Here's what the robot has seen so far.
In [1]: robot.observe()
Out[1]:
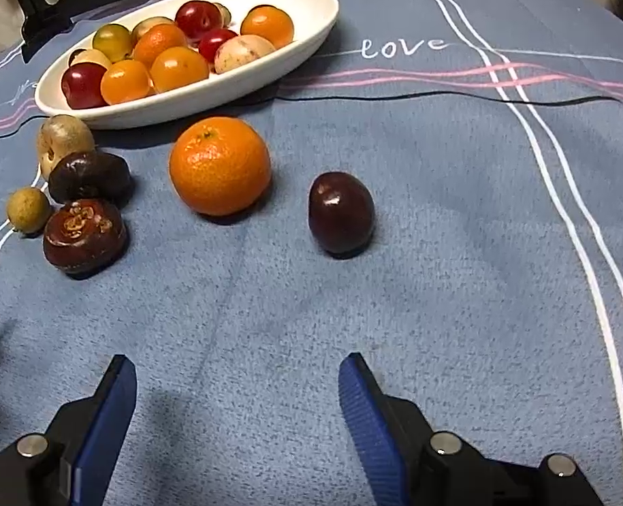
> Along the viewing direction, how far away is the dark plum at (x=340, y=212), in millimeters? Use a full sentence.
The depth of the dark plum at (x=340, y=212) is 155mm.
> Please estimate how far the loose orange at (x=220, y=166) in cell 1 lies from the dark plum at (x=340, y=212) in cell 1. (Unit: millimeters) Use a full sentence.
The segment joining the loose orange at (x=220, y=166) in cell 1 and the dark plum at (x=340, y=212) in cell 1 has a length of 53mm.
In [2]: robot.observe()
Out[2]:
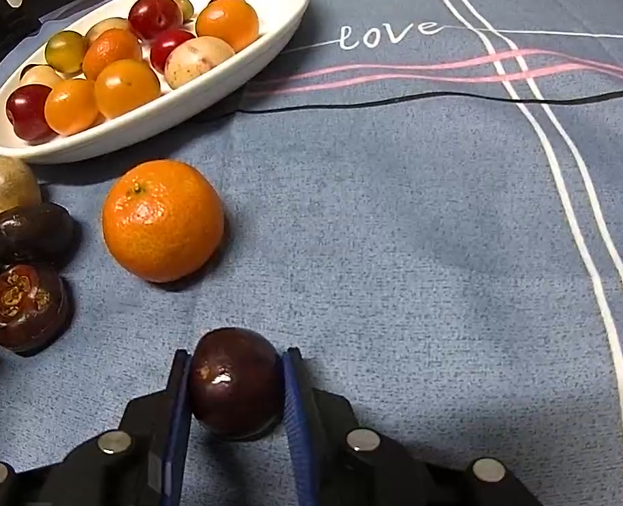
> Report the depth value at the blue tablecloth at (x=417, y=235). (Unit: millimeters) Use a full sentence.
The blue tablecloth at (x=417, y=235) has a depth from the camera of 148mm.
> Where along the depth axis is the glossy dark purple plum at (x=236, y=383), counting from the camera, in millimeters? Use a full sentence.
From where the picture was taken, the glossy dark purple plum at (x=236, y=383) is about 100mm away.
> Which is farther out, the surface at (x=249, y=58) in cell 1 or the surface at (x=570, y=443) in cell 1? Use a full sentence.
Seen from the camera, of the surface at (x=249, y=58) in cell 1 and the surface at (x=570, y=443) in cell 1 the further one is the surface at (x=249, y=58) in cell 1.
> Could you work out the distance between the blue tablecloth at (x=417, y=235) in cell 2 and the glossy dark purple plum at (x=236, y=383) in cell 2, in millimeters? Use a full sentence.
The distance of the blue tablecloth at (x=417, y=235) in cell 2 from the glossy dark purple plum at (x=236, y=383) in cell 2 is about 83mm.
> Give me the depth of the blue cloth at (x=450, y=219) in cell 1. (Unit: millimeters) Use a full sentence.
The camera is separated from the blue cloth at (x=450, y=219) in cell 1 by 171mm.
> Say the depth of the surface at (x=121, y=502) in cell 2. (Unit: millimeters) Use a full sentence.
The camera is separated from the surface at (x=121, y=502) in cell 2 by 59mm.
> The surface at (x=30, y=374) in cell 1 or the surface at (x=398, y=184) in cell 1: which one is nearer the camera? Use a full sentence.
Checking the surface at (x=30, y=374) in cell 1 against the surface at (x=398, y=184) in cell 1, the one with less depth is the surface at (x=30, y=374) in cell 1.
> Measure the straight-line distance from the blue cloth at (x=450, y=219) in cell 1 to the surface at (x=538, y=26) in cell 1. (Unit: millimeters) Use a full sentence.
The real-world distance between the blue cloth at (x=450, y=219) in cell 1 and the surface at (x=538, y=26) in cell 1 is approximately 255mm.
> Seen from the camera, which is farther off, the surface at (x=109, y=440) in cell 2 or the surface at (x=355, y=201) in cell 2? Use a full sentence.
For the surface at (x=109, y=440) in cell 2 versus the surface at (x=355, y=201) in cell 2, the deeper object is the surface at (x=355, y=201) in cell 2.
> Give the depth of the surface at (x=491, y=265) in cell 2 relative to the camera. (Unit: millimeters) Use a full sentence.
From where the picture was taken, the surface at (x=491, y=265) in cell 2 is about 136mm away.
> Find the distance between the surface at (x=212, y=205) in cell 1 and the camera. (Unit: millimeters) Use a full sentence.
Relative to the camera, the surface at (x=212, y=205) in cell 1 sits at a depth of 176mm.
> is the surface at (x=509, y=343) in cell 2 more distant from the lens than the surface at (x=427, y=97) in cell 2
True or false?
false
